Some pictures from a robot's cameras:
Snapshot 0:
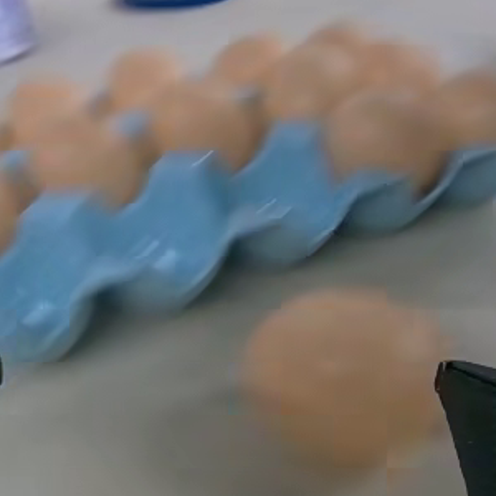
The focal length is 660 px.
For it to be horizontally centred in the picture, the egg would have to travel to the left.
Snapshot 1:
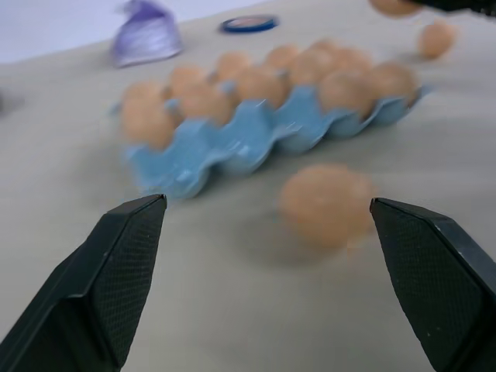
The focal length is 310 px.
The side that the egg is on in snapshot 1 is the right.
